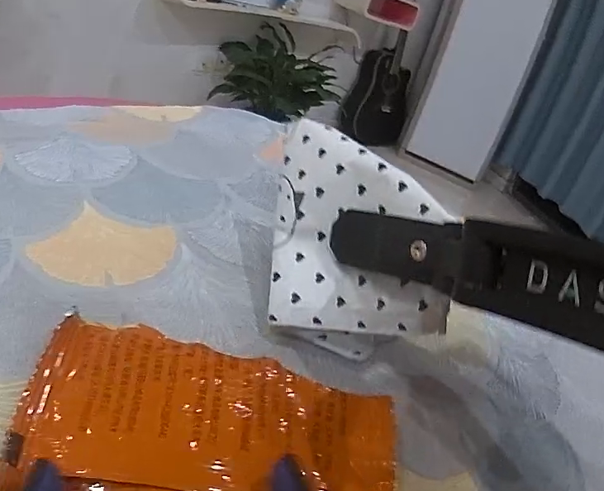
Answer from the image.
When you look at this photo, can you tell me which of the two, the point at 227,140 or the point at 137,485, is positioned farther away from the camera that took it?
the point at 227,140
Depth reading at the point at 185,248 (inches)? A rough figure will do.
8 inches
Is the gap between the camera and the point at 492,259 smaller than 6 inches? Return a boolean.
true
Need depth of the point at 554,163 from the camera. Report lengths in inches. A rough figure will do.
102 inches
